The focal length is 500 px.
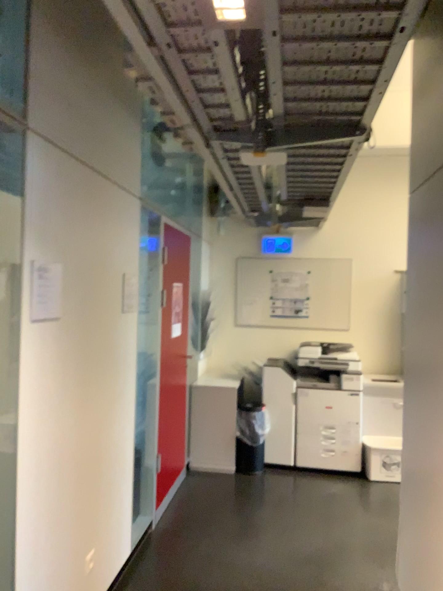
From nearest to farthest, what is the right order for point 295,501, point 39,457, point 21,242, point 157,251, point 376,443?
point 21,242
point 39,457
point 157,251
point 295,501
point 376,443

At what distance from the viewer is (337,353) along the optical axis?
4773 millimetres

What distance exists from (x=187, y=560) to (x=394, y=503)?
181cm

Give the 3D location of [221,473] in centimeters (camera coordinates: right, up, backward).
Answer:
(1, -165, -446)

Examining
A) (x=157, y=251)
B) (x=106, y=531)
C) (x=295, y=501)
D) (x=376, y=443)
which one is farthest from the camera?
(x=376, y=443)

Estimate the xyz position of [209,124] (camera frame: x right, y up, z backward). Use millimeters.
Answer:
(-45, 694, -2100)

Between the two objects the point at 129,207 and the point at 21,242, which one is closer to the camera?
the point at 21,242

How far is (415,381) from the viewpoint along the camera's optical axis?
2518 mm

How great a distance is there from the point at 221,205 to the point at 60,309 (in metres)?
2.69

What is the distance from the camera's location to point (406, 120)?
2.53m

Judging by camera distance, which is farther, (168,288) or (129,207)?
(168,288)

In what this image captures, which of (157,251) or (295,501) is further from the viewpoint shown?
(295,501)

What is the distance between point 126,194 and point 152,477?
192cm

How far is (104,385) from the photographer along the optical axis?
2.46 m

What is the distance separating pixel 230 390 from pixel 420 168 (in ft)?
8.54

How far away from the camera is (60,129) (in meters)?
1.92

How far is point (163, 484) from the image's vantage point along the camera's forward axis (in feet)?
11.9

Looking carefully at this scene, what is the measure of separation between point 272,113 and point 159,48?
61 centimetres

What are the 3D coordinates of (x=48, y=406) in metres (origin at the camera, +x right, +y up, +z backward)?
(-0.65, -0.44, -1.88)

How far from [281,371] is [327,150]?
2.86 m

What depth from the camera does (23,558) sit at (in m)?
1.73

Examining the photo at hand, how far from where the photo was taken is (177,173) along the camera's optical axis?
4.79m

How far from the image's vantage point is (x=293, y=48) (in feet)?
4.86
